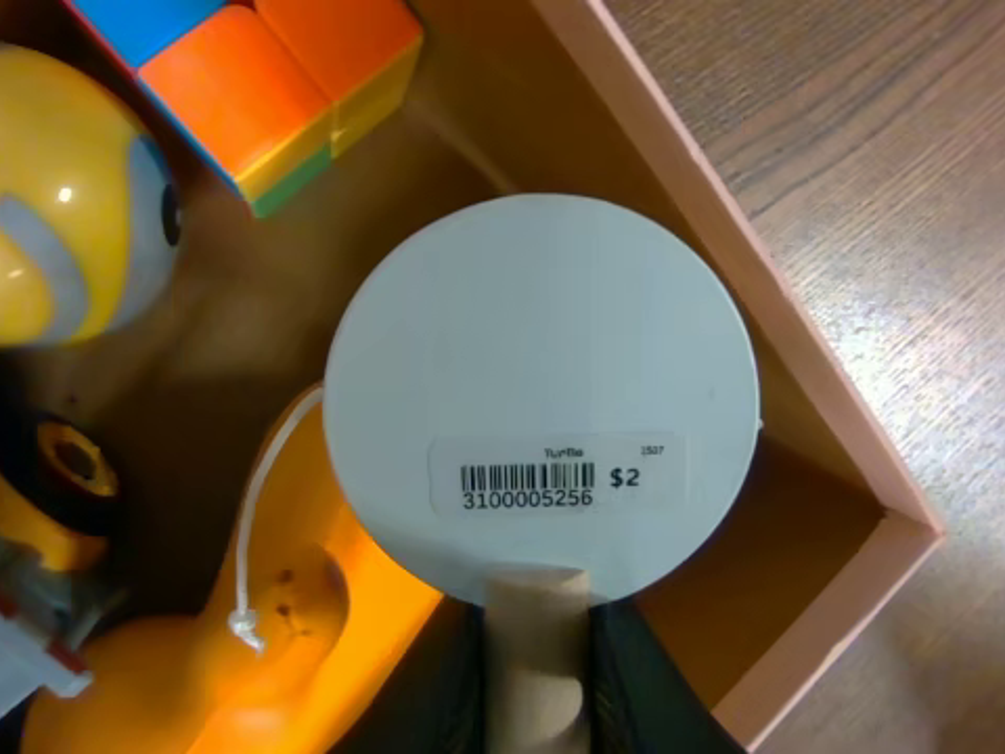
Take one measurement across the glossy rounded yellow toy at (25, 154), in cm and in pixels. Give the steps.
Physical span ≈ 5.3 cm
Endpoints: (25, 49), (25, 344)
Span in the image = 344 - 49 = 295 px
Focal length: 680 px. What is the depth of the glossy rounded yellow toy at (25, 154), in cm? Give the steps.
Distance = focal length × physical span / span in the image = 680 × 5.3 / 295 = 12.2 cm
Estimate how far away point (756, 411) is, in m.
0.08
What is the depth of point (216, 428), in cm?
17.6
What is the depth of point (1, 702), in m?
0.12
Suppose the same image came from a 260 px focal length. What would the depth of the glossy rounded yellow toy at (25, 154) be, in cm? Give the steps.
Distance = focal length × physical span / span in the image = 260 × 5.3 / 295 = 4.7 cm
